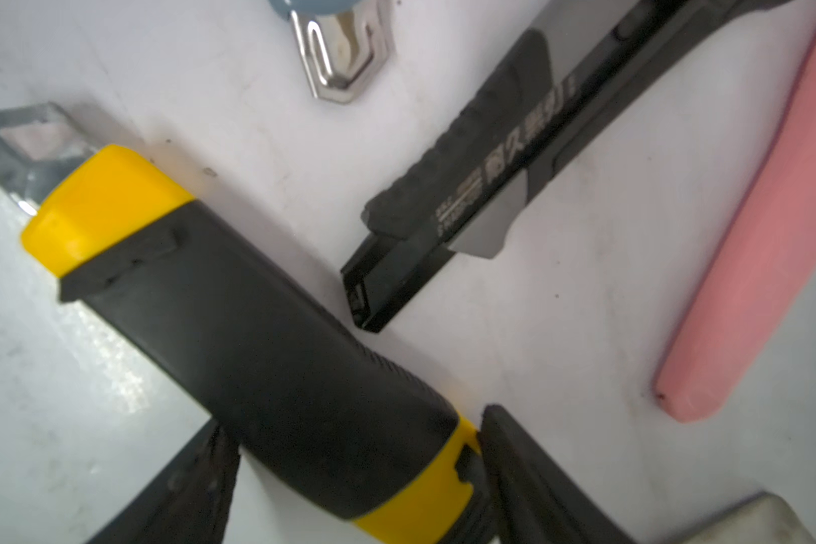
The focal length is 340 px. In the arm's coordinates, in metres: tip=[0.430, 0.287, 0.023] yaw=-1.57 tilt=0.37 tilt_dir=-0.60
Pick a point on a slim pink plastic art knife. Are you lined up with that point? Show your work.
Slim pink plastic art knife: at (750, 263)
Going straight down, the gripper lands at: (361, 428)
Error right in the picture ≈ 0.135 m
Error up in the picture ≈ 0.039 m
Picture right, in the arm's axes = (cos(yaw), sin(yaw)) = (cos(-1.57), sin(-1.57)) = (0.001, -1.000)
Picture up, in the arm's axes = (-sin(yaw), cos(yaw)) = (1.000, 0.001)
Move = error right · picture right + error up · picture up = 0.135 · (0.001, -1.000) + 0.039 · (1.000, 0.001) = (0.039, -0.135) m
Target = tip + move = (0.430, 0.287) + (0.039, -0.135) = (0.469, 0.152) m
Distance to move = √(0.039² + (-0.135)²) = 0.141 m
Lined up (within 0.02 m)? 0.141 ≥ 0.02, so no
